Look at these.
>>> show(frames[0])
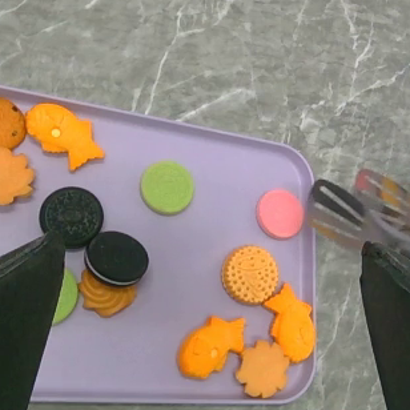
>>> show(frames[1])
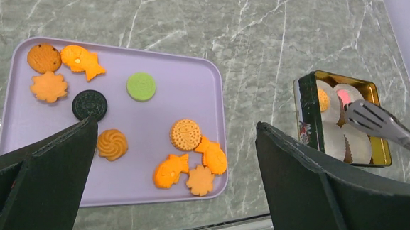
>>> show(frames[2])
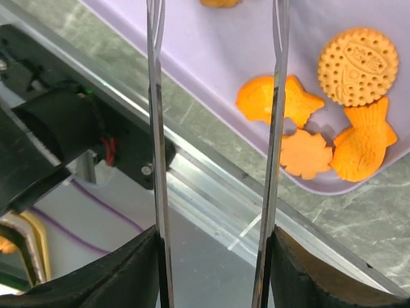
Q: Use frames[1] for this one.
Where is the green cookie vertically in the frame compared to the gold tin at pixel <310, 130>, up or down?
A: Up
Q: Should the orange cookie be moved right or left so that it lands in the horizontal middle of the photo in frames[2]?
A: Left
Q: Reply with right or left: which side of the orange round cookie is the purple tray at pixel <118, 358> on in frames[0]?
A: Left
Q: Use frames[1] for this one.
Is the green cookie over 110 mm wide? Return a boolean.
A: False
